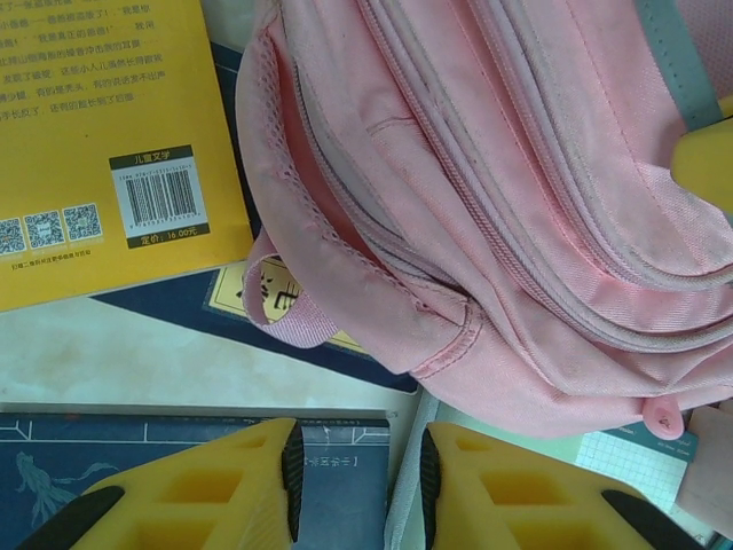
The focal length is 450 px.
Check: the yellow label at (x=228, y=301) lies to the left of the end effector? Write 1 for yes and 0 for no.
1

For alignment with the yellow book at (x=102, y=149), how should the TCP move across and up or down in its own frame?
left: 10.9 centimeters / up: 3.9 centimeters

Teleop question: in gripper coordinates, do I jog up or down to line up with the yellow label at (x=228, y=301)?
down

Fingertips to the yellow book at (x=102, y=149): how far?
16.7 centimeters

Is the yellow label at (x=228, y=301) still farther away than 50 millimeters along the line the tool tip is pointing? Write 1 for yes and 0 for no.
1

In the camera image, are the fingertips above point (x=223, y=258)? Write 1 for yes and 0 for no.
0

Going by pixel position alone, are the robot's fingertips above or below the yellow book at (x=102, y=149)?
below

